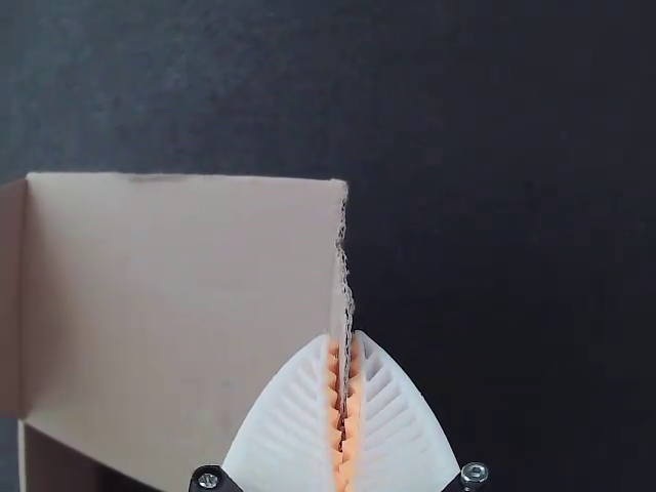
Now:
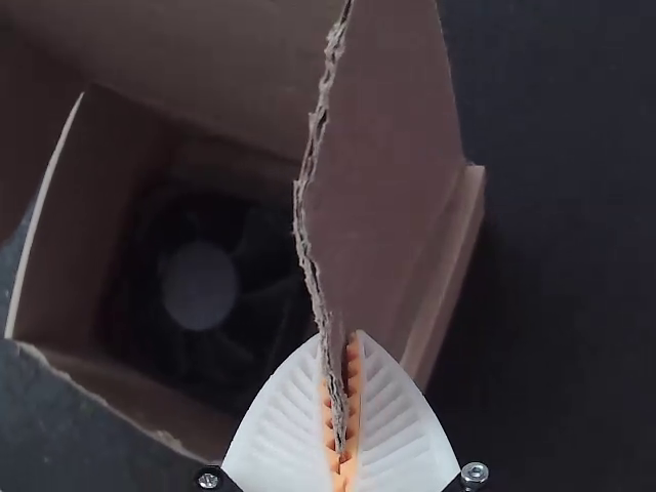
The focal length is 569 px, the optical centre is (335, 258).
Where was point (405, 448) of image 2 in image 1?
moved
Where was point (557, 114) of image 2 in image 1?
[458, 363]
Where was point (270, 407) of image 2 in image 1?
moved
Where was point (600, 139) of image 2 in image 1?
[506, 380]
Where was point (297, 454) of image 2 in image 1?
moved
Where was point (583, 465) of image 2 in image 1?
out of view
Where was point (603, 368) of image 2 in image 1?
out of view
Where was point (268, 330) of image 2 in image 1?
out of view
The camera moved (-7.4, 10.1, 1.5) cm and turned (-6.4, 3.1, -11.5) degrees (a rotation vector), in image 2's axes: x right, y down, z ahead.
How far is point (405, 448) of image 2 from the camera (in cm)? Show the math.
Match in image 1: it moved, so can't triangulate
Depth: about 11.0 cm
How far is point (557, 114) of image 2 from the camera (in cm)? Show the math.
Match in image 1: (458, 363)
Lens distortion: too large to triangulate
Depth: about 25.2 cm
